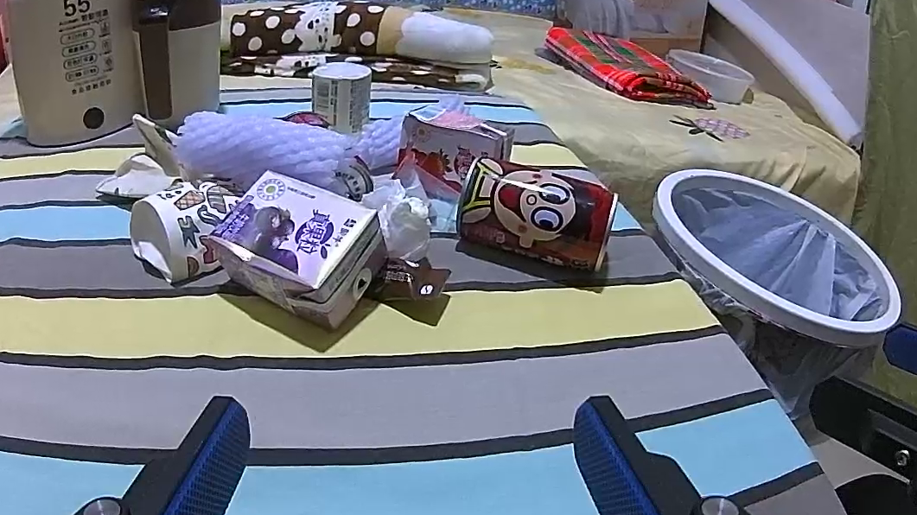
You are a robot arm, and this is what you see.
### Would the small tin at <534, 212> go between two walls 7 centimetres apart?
Yes.

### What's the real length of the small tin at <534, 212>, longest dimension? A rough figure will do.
8 centimetres.

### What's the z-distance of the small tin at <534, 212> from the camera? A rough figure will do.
28 centimetres.

